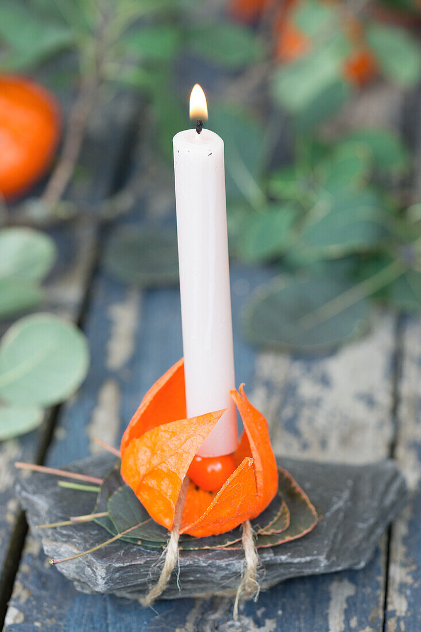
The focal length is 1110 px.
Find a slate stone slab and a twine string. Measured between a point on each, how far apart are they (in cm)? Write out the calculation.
Slate stone slab: at (222, 570), depth ≈ 35.6 cm
Twine string: at (169, 551), depth ≈ 34.1 cm
Offset in the image plane ≈ 1.9 cm
Depth offset = 35.6 - 34.1 = 1.5 cm
Straight-line distance = sqrt(offset in the image plane^2 + depth offset^2) = sqrt(1.9^2 + 1.5^2) = 2.4 cm
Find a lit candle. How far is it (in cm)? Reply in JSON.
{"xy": [205, 277], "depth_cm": 32.9}
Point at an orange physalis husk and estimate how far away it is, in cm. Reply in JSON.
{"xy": [176, 451], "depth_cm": 33.6}
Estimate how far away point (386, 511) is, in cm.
39.4
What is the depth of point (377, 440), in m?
0.46
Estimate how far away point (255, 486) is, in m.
0.34
